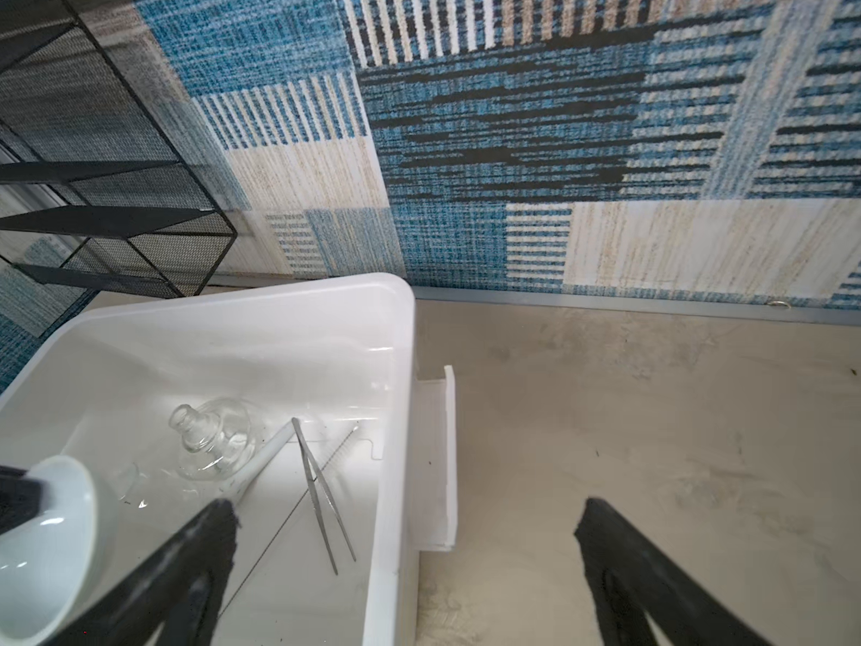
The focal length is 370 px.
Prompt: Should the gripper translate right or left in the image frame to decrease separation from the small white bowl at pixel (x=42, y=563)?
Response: left

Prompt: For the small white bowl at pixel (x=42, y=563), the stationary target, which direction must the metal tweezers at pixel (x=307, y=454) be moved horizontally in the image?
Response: left

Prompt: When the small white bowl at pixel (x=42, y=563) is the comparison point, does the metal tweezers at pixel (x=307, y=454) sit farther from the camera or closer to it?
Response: farther

